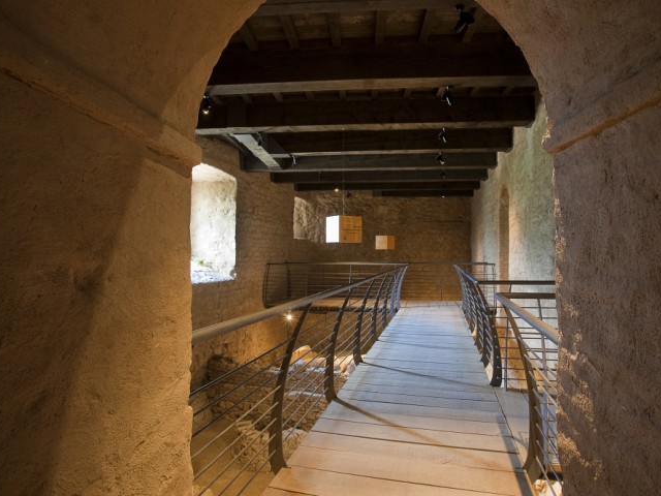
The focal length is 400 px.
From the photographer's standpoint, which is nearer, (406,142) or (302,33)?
(302,33)

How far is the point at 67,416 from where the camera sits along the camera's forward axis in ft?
2.91

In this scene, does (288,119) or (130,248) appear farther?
(288,119)

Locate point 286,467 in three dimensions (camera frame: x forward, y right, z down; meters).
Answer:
(1.97, -0.21, 1.08)

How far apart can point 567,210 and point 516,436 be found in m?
1.61

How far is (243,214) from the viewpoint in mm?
7527

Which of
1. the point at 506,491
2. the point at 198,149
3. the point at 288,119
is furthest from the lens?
the point at 288,119

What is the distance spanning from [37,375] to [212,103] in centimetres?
440

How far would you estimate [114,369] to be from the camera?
1029 millimetres

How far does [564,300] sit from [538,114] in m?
3.77

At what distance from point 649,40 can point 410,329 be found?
193 inches

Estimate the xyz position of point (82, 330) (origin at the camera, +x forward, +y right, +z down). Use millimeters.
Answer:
(932, -573, 190)

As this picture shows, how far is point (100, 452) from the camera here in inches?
38.7

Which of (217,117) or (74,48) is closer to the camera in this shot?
(74,48)

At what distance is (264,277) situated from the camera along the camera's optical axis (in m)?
8.55

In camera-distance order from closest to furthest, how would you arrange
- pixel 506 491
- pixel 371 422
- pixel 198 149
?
pixel 198 149 < pixel 506 491 < pixel 371 422

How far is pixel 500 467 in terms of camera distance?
6.26 feet

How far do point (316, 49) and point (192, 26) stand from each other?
2644 mm

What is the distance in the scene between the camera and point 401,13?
3.20 m

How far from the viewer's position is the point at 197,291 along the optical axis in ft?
20.3

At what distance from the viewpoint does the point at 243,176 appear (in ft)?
24.5

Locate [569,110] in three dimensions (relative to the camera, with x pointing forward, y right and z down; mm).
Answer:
(1118, 686, -395)

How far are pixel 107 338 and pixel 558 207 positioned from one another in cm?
134
